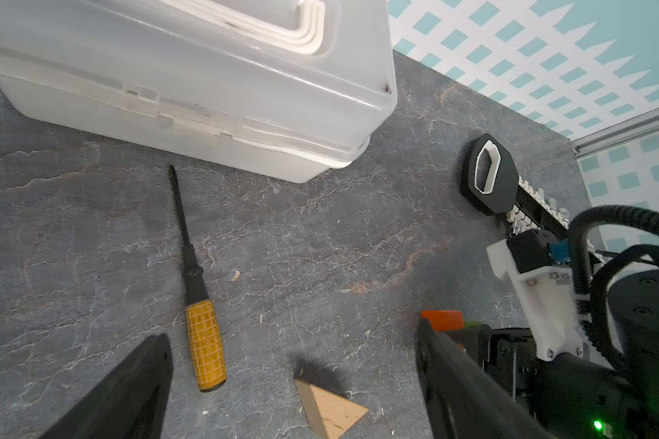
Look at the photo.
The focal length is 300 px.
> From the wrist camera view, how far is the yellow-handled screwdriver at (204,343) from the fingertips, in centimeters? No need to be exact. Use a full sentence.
Distance from the claw tips to the yellow-handled screwdriver at (204,343) is estimated at 14 cm.
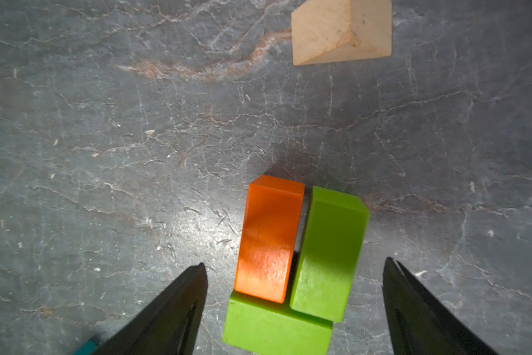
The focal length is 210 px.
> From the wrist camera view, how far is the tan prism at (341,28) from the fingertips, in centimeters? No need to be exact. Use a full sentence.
Distance from the claw tips to the tan prism at (341,28) is estimated at 12 cm.
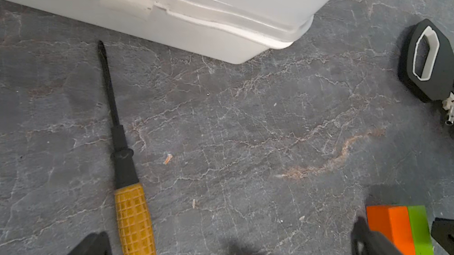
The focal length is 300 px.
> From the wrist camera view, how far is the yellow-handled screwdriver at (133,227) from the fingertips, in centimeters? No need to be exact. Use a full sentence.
Distance from the claw tips to the yellow-handled screwdriver at (133,227) is estimated at 13 cm.
